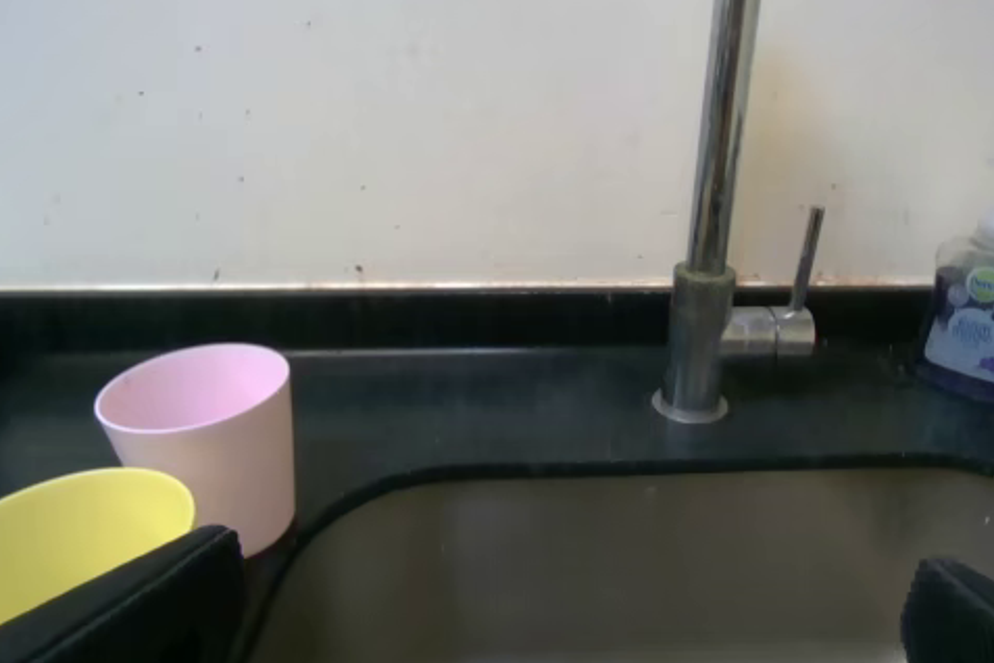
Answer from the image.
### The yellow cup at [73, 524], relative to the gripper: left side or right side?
Left

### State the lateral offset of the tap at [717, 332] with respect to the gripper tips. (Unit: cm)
Right 6.2 centimetres

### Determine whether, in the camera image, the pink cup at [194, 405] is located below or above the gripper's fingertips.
Above

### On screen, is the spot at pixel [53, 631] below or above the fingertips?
Below

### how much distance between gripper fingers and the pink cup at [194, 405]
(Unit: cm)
27.8 centimetres

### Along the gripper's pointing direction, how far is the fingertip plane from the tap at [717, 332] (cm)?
26.2 centimetres

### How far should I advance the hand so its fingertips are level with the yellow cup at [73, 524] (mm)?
84 millimetres

